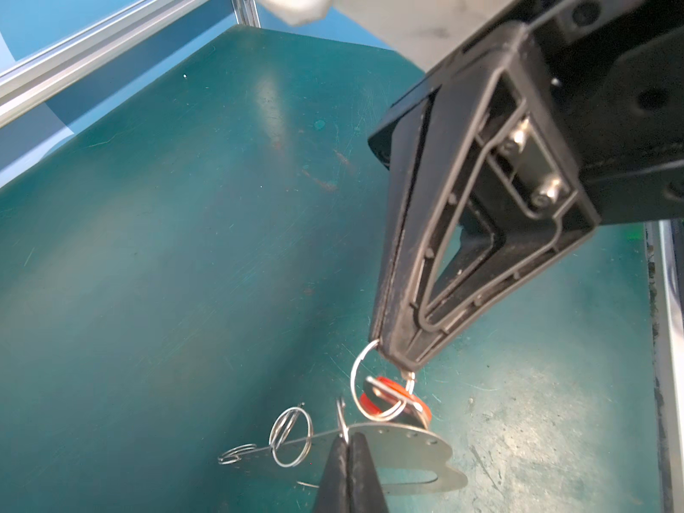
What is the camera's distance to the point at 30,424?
0.214m

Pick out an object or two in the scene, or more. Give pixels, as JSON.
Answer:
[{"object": "grey holed plate", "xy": [409, 448]}, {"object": "thin wire keyring", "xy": [352, 377]}]

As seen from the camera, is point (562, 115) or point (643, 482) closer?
point (562, 115)

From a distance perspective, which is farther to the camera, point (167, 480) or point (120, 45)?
point (120, 45)

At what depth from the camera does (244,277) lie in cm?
28.1

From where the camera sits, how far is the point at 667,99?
73 mm

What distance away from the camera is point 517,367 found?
0.730 feet

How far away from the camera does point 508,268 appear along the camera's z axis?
9.6 centimetres

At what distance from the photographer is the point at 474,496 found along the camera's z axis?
6.93 inches

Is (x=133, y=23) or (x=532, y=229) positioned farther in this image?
(x=133, y=23)

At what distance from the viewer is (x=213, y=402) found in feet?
0.712

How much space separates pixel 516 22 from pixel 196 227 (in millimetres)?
316

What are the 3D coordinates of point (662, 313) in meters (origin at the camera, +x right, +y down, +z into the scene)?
(0.282, 0.046, 0.243)

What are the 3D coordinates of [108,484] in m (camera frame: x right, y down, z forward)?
(-0.163, 0.148, 0.188)

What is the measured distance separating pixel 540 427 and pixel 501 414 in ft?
0.090

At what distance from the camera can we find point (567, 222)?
96mm

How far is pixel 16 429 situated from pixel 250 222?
0.242 meters
